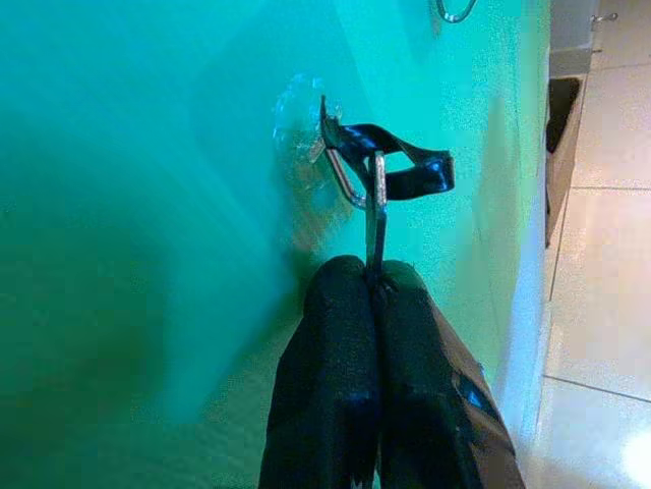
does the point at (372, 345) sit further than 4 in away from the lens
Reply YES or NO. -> NO
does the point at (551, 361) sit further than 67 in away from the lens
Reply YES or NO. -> NO
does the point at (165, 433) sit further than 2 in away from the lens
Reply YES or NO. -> YES
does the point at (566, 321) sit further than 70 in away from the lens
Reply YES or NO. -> NO
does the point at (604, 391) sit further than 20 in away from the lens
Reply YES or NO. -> YES
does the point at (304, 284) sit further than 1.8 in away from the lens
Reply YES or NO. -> YES
